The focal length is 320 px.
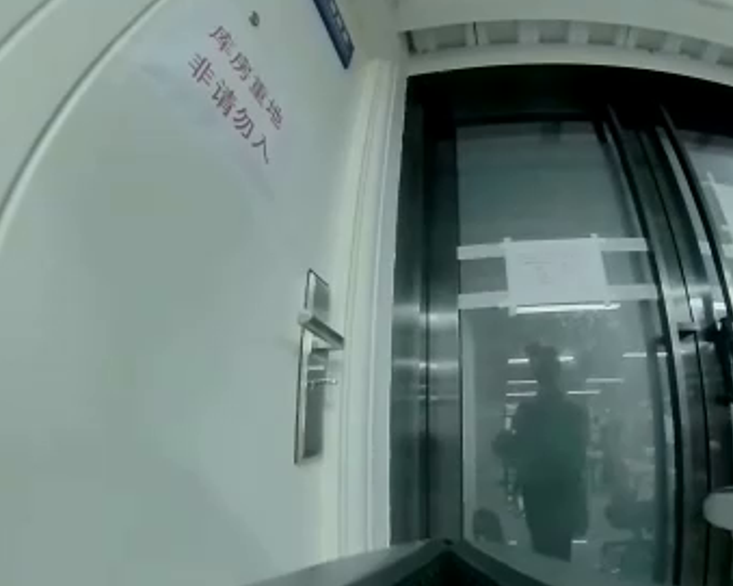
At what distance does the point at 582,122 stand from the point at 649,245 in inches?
25.29

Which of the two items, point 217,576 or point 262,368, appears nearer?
point 217,576

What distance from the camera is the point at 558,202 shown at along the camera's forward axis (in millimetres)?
1028

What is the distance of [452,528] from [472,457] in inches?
8.71

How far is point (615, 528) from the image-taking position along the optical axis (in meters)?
0.561

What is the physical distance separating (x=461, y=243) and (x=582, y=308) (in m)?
0.446

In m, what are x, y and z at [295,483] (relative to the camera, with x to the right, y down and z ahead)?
(-0.125, 0.289, 0.460)

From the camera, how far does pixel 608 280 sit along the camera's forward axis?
85.7 cm

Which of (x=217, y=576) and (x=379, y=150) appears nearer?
(x=217, y=576)

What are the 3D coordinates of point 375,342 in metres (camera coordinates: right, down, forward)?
(0.017, 0.106, 0.709)

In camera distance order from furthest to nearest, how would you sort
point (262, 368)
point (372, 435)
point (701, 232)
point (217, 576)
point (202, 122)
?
point (701, 232), point (372, 435), point (262, 368), point (202, 122), point (217, 576)

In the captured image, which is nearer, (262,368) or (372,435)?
(262,368)

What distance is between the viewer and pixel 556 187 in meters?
1.056

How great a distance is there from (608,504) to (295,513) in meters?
0.829

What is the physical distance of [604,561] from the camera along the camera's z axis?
53.2 centimetres

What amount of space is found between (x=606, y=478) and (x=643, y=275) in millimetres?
656

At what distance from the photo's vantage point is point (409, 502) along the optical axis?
76.2 centimetres

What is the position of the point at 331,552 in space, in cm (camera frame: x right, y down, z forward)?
(-8.6, 44.9, 46.9)

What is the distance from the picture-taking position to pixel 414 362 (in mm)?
919

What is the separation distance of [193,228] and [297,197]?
0.787 ft

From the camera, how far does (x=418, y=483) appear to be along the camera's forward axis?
79.6cm

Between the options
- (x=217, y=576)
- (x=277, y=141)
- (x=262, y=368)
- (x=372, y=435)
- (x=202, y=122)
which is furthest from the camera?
(x=372, y=435)

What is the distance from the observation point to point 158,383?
300mm
